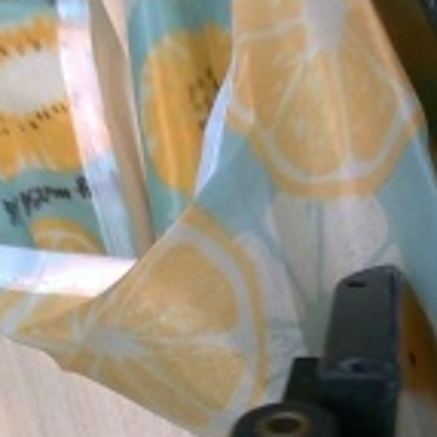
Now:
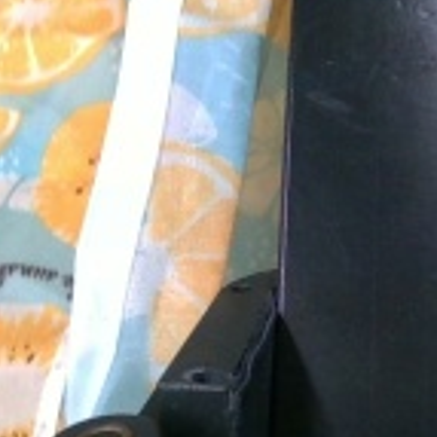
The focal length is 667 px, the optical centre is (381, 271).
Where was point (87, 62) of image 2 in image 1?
out of view
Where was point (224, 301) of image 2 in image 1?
on the gripper
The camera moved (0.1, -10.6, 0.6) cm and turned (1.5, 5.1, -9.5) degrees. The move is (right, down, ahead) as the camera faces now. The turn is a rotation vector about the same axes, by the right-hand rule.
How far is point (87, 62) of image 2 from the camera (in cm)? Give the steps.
In image 1: out of view, so can't triangulate
Estimated depth ≈ 17.5 cm
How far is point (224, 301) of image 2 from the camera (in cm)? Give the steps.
In image 1: it moves with the camera, so can't triangulate
Estimated depth ≈ 9.1 cm
